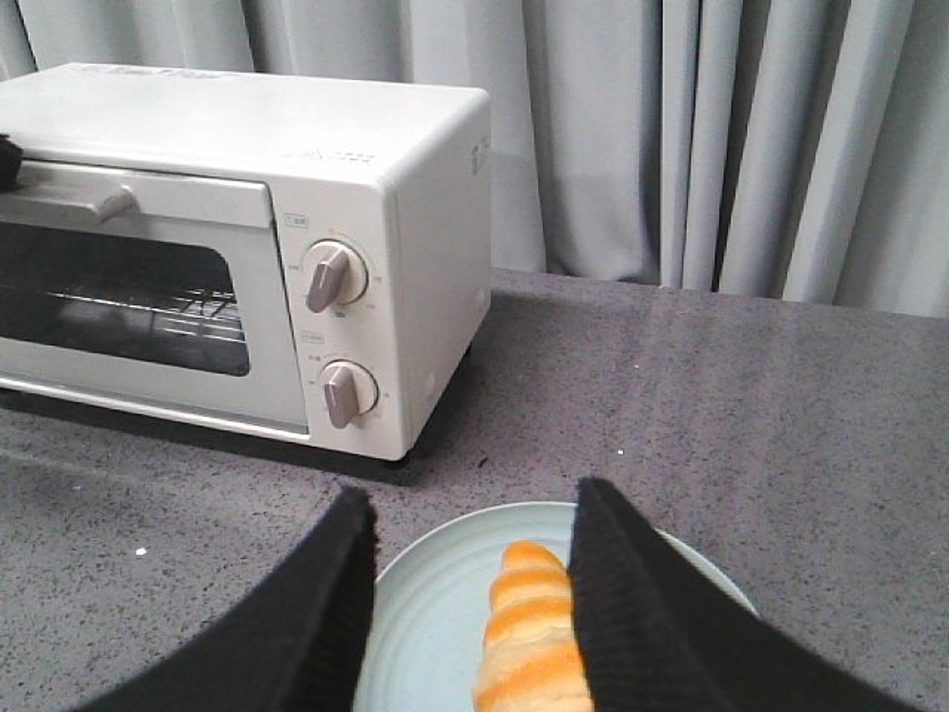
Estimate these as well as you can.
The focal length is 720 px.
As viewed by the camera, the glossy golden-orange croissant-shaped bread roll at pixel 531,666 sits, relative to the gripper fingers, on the right.
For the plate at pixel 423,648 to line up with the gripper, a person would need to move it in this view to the right.
